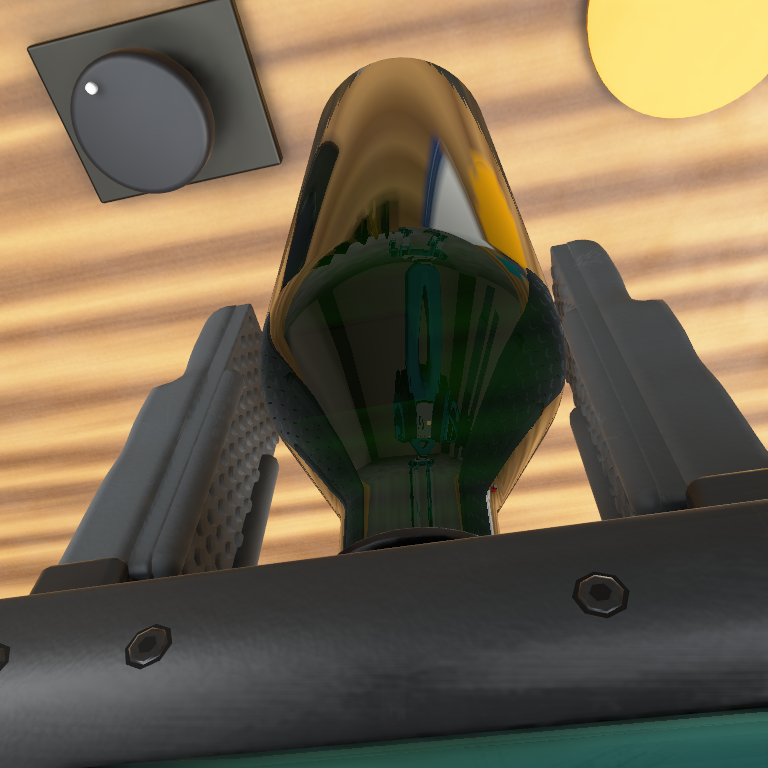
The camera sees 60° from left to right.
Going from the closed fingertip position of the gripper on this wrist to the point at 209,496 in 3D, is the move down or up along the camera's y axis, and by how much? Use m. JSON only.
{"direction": "down", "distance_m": 0.032}

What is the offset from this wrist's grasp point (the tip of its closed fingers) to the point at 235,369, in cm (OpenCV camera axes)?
(-3.5, 1.0, -2.0)

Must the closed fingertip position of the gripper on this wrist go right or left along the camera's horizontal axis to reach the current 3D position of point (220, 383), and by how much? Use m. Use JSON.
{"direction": "left", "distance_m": 0.036}

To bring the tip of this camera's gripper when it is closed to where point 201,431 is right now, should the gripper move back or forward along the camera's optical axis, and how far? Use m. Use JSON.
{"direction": "back", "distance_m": 0.041}

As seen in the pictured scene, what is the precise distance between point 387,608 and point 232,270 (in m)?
0.385

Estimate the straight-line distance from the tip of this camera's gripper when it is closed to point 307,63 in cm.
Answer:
25.7

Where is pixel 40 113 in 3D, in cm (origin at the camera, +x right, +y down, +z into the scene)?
(-18.9, -14.9, 36.7)

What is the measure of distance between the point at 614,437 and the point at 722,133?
1.162 feet

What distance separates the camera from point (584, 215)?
401 millimetres

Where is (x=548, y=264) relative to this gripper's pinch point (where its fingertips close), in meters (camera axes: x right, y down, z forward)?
(0.098, -0.063, 0.267)

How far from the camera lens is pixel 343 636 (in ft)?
0.201

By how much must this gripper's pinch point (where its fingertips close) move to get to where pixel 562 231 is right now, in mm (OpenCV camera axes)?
(103, -80, 254)

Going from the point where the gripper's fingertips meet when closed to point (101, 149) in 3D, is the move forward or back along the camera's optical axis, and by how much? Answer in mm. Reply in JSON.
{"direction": "forward", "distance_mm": 180}

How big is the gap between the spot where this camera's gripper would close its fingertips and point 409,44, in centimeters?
25.3

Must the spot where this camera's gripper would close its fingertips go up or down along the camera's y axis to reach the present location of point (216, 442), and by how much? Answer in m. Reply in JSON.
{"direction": "down", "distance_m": 0.023}

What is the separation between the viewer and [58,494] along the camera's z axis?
0.544 metres

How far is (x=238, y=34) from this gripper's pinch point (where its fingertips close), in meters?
0.256

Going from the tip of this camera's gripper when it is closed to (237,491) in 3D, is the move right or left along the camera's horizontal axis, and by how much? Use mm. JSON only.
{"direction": "left", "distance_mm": 33}

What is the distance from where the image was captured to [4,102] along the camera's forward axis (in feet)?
1.191

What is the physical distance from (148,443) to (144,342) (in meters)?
0.368
